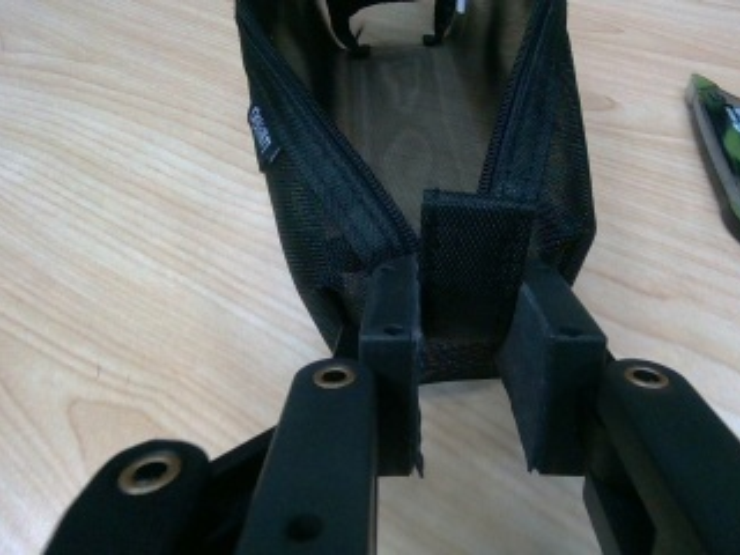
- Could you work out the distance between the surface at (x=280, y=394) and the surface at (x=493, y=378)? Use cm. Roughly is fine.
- 7 cm
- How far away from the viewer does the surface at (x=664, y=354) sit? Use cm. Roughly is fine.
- 15 cm
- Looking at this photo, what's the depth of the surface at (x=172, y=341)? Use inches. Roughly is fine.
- 7 in
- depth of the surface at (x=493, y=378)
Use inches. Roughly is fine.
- 6 in
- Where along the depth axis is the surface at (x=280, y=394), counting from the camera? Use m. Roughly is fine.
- 0.16 m
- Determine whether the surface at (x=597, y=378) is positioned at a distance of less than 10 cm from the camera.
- yes
